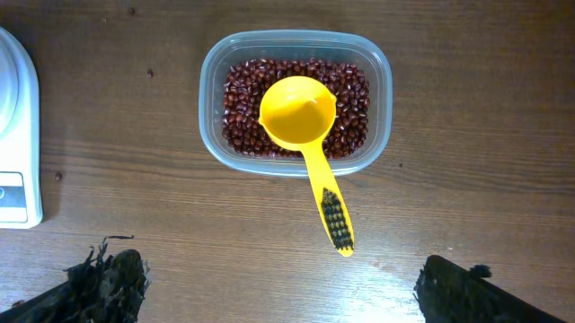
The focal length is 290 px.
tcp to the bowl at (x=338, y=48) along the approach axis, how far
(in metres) about 0.196 metres
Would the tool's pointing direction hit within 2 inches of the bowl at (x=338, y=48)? no
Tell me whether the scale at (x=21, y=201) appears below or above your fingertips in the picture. above
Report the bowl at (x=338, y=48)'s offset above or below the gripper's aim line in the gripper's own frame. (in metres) up 0.056 metres
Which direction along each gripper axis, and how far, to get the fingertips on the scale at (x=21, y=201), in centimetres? left 28.0 centimetres, down 9.4 centimetres, forward 18.6 centimetres
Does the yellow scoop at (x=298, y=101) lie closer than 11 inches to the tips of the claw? yes
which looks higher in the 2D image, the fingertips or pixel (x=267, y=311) the fingertips
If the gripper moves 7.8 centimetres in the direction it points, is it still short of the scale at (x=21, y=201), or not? yes
